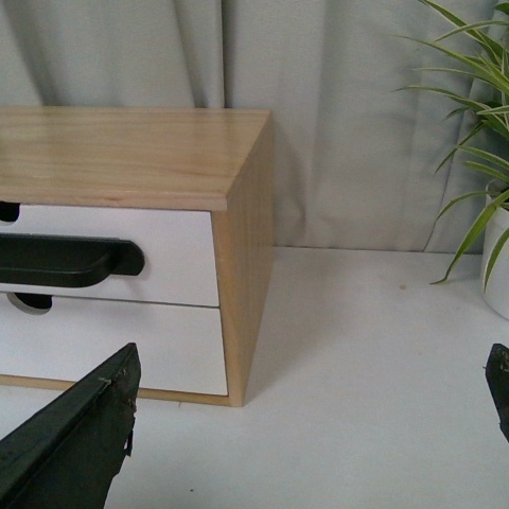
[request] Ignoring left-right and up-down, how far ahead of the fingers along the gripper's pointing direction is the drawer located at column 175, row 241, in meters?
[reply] Something like 0.19 meters.
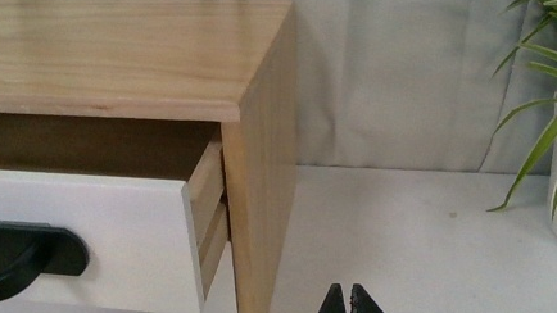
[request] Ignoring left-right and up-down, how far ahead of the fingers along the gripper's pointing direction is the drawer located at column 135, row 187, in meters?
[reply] Something like 0.12 meters.
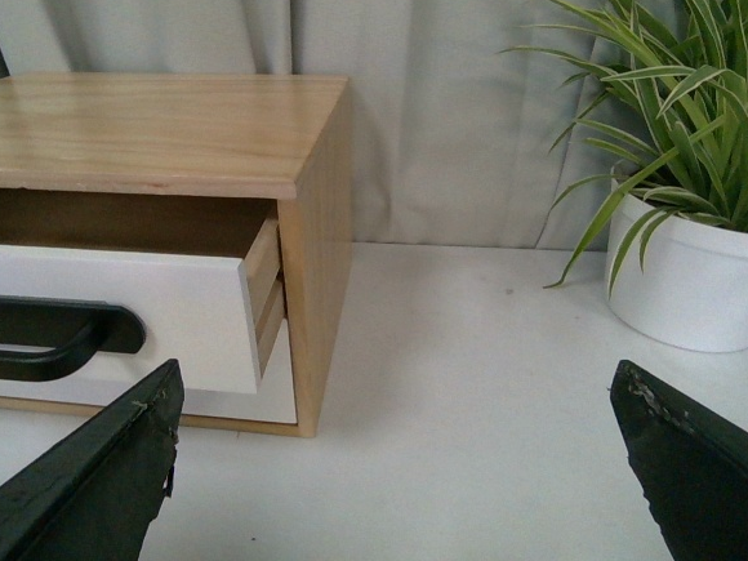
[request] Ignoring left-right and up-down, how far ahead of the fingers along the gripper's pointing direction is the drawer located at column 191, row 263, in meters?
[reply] Something like 0.12 meters.
